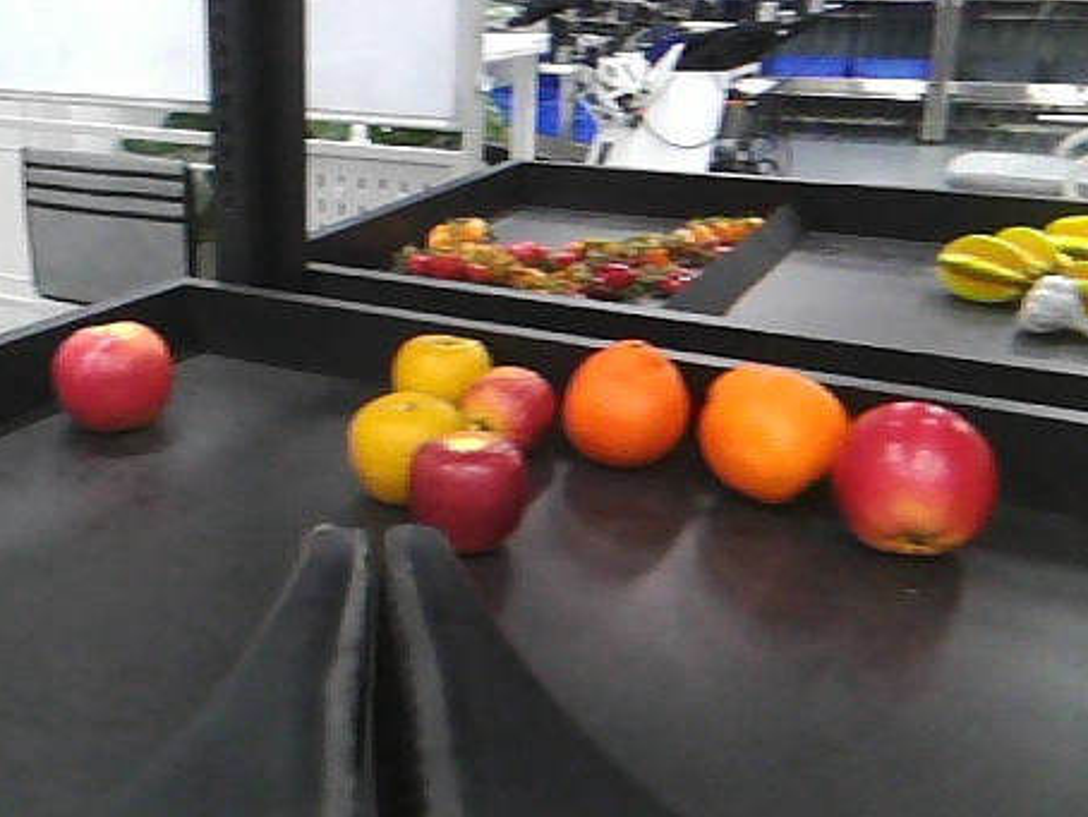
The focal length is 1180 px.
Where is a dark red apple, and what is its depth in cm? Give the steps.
Position in the image: (466, 475)
Opposite edges: (469, 432), (469, 552)
Apparent size = 552 − 432 = 120 px
Physical size ≈ 7.8 cm
Depth = focal length × physical size ÷ apparent size = 1180 × 7.8 ÷ 120 = 76.7 cm
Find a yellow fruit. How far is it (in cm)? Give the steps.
Position in the image: (391, 427)
Opposite edges: (363, 479), (430, 395)
Apparent size = √((430 − 363)² + (479 − 395)²) = 107 px
Physical size ≈ 7.8 cm
Depth = focal length × physical size ÷ apparent size = 1180 × 7.8 ÷ 107 = 86.0 cm
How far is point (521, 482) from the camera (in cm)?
76.5
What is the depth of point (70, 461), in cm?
92.8
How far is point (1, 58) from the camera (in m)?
2.347
